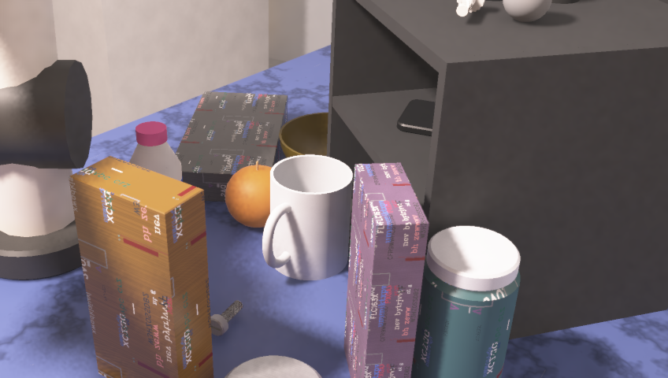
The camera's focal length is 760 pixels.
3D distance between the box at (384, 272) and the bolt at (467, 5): 0.234 metres.
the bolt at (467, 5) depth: 0.614 metres.
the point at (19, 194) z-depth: 0.731 metres.
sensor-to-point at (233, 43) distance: 2.808 metres.
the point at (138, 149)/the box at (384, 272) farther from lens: The point at (138, 149).
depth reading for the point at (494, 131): 0.581 metres.
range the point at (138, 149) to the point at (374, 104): 0.249 metres.
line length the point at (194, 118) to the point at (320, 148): 0.171 metres.
